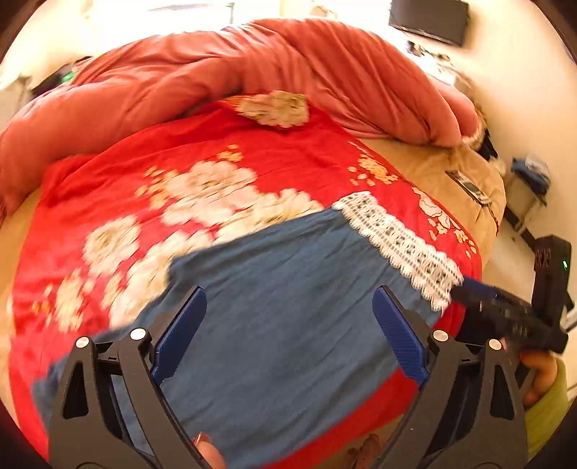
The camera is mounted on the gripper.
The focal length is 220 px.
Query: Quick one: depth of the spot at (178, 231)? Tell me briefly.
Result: Estimated at 282 millimeters.
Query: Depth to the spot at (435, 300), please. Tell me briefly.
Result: Looks like 208 millimeters.
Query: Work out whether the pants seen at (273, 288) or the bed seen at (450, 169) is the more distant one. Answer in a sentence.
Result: The farther one is the bed.
